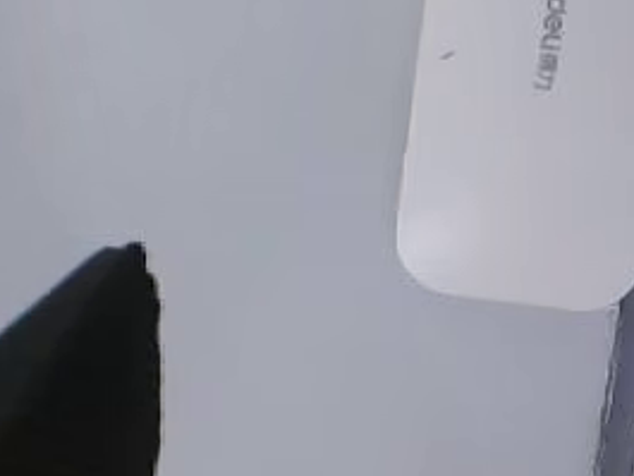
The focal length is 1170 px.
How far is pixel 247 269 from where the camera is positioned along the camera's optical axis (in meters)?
0.326

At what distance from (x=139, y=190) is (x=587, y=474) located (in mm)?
143

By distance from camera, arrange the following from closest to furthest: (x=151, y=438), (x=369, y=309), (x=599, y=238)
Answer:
(x=151, y=438) → (x=599, y=238) → (x=369, y=309)

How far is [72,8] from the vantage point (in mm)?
317

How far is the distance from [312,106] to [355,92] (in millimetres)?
12

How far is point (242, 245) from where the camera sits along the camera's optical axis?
32.5cm

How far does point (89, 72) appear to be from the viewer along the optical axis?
1.051ft

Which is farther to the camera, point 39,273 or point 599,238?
point 39,273

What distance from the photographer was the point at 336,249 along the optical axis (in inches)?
12.67

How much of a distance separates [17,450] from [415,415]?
0.800ft

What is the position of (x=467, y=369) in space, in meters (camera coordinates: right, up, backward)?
(0.041, -0.035, -0.324)

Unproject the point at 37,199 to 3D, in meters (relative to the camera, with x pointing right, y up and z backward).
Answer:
(-0.074, 0.011, -0.328)

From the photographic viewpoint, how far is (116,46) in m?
0.318

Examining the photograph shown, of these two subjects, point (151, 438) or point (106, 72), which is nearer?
point (151, 438)

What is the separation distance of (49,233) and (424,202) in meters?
0.104

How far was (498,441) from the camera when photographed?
325 millimetres

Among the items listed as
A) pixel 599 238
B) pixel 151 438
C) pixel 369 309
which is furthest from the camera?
pixel 369 309

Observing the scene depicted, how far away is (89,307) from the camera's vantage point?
0.106m

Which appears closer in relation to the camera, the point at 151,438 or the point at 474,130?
the point at 151,438

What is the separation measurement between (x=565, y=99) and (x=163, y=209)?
0.113 meters

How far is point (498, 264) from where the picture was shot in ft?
0.956

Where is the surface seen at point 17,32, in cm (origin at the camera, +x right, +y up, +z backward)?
(-7.9, 5.5, -32.0)

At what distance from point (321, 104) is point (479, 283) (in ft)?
0.214
